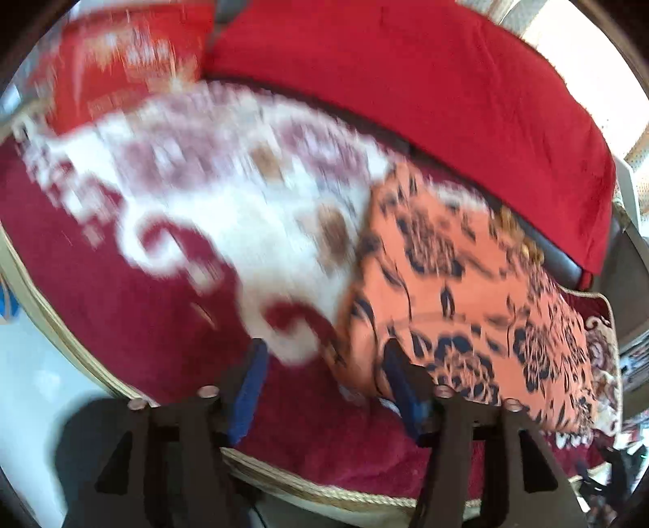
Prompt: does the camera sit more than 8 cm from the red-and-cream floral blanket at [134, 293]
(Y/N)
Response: Y.

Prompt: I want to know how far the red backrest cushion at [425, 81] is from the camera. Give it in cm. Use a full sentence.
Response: Measured from the camera, the red backrest cushion at [425, 81] is 33 cm away.

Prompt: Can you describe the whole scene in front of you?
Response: A plush dark red and cream floral blanket or rug fills most of the view, with an orange cloth with dark flowers lying on it. Behind it is a large, rounded shape covered in plain red fabric, and a shiny red package with gold markings is at the upper left. My two dark gripper fingers with blue tips reach in from the bottom.

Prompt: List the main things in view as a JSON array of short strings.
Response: ["orange floral cloth", "red and cream floral blanket or rug", "large red fabric-covered shape", "red package with gold markings", "gripper fingers with blue tips"]

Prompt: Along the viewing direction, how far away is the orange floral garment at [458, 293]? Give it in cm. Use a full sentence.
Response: Along the camera's viewing axis, the orange floral garment at [458, 293] is 20 cm out.

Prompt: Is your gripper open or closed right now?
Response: It is open.

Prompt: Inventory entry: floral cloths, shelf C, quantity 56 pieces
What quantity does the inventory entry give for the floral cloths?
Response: The entry gives a quantity of 56 pieces.

